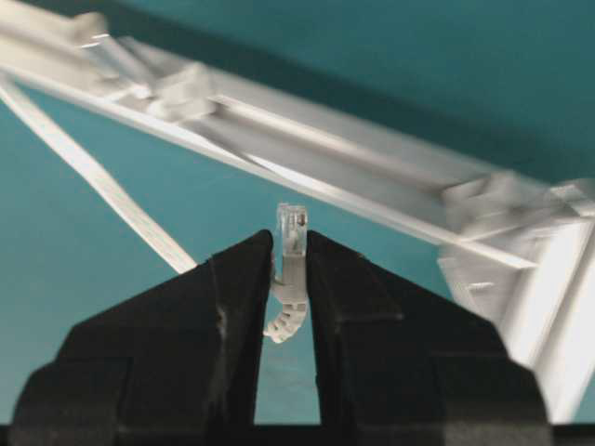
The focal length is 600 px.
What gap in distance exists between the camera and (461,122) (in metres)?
0.247

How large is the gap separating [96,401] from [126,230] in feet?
0.704

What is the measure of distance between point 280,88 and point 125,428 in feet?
0.707

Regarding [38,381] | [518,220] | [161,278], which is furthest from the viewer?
[161,278]

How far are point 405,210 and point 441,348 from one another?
0.154m

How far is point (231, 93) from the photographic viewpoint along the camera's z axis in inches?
9.53

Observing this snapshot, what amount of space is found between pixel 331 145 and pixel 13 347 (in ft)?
0.566

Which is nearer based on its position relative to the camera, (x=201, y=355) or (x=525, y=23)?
(x=201, y=355)

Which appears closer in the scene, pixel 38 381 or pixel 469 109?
pixel 38 381

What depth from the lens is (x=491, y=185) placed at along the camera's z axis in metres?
0.217

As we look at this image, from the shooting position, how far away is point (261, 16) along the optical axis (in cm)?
26.4

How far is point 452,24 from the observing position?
0.812 ft

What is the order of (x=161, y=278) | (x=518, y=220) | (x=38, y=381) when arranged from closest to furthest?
(x=38, y=381)
(x=518, y=220)
(x=161, y=278)

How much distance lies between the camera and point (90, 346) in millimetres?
80

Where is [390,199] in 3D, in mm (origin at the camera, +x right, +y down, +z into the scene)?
(37, -12, 232)

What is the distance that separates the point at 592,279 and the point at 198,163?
0.166 meters

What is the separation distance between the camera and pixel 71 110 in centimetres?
28.3

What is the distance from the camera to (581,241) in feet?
0.696

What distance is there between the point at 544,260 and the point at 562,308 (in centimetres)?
1.8

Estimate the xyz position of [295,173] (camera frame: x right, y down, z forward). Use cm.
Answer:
(0.1, -2.3, 24.1)

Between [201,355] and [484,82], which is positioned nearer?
[201,355]

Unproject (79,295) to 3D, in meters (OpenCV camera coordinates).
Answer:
(-0.097, 0.029, 0.275)

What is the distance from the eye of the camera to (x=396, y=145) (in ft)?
0.761
